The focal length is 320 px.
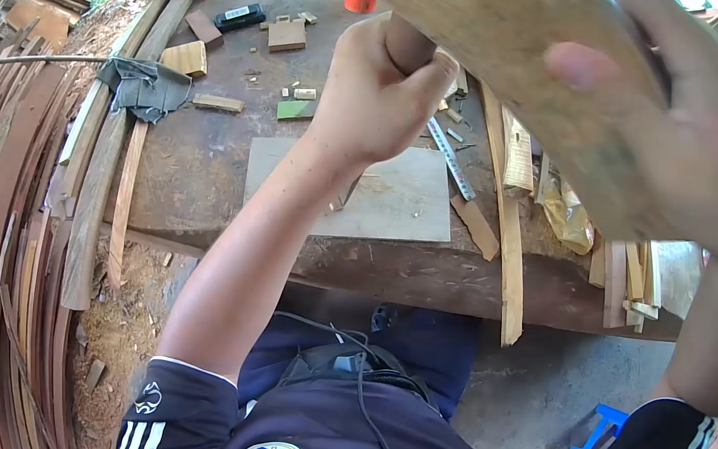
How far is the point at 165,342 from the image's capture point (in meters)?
0.235

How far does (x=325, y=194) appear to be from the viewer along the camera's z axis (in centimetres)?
21.2

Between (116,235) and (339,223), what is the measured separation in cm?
35.2

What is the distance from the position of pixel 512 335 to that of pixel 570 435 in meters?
1.354

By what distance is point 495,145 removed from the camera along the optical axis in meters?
0.540

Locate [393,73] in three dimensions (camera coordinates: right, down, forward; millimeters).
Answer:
(21, -90, 173)

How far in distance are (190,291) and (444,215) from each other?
36.8 cm

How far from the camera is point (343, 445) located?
0.255 m

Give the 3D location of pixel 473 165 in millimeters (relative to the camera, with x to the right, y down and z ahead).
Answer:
(206, -106, 539)

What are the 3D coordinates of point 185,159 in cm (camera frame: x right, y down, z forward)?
(-28.3, -11.3, 46.3)

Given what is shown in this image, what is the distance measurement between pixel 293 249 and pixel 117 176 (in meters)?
0.429

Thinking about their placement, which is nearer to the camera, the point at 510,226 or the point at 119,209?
the point at 119,209

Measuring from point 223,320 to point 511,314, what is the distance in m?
0.429

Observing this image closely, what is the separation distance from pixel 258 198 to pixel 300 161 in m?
0.042

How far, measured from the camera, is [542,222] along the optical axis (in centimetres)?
53.7

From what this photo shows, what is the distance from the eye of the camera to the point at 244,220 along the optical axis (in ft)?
0.731

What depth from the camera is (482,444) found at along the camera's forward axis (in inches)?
41.01

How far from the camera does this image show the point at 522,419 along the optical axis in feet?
3.612

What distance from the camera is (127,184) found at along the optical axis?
1.370 feet
